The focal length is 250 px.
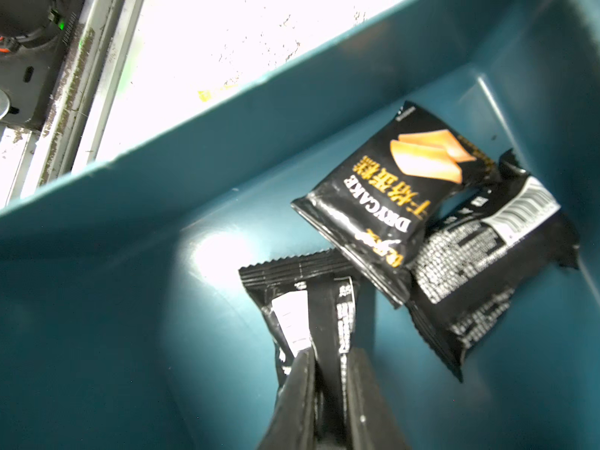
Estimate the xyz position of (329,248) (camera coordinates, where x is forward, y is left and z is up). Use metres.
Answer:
(0.107, -0.013, -0.009)

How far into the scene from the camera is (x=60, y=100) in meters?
0.274

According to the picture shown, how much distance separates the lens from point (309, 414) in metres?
0.062

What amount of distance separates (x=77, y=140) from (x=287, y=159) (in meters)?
0.280

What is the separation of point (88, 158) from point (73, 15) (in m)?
0.137

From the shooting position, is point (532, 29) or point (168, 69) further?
point (168, 69)

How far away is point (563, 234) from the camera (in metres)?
0.087

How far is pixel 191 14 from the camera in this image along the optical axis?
29.1cm

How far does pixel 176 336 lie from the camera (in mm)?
122

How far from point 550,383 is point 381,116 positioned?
5.31 inches

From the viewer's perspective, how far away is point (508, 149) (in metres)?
0.101

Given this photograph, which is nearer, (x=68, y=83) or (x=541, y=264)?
(x=541, y=264)

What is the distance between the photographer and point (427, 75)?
10.0 cm

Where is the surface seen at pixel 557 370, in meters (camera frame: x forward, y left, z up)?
(0.102, -0.116, -0.061)

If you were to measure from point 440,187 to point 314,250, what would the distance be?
0.186 feet

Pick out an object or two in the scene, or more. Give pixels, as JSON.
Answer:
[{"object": "black cookie packet", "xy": [304, 295]}]

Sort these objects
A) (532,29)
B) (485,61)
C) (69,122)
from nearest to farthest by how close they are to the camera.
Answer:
(532,29) < (485,61) < (69,122)

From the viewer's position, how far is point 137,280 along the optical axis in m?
0.123
